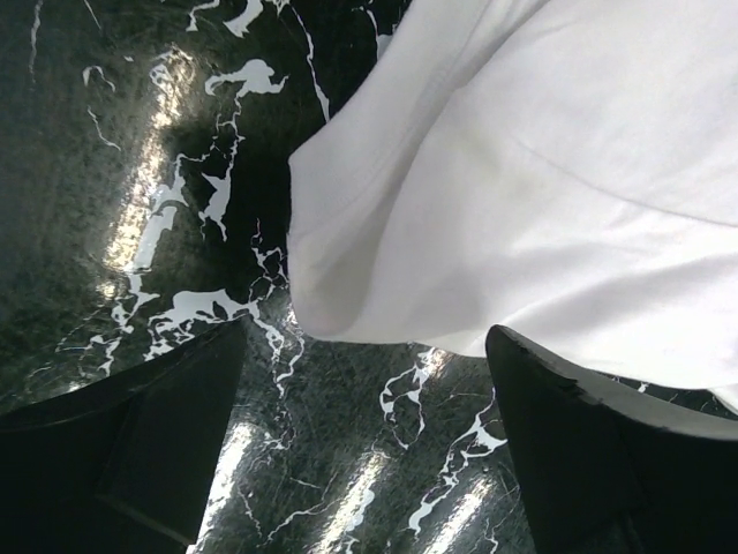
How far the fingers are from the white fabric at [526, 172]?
81 millimetres from the fingertips.
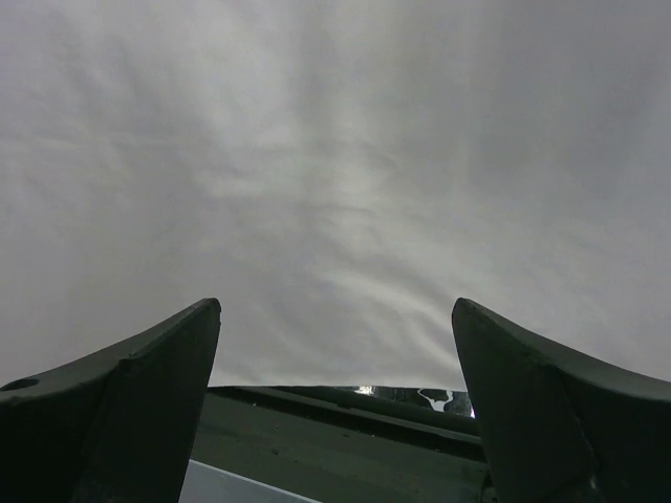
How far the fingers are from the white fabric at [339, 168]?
97 millimetres from the fingertips.
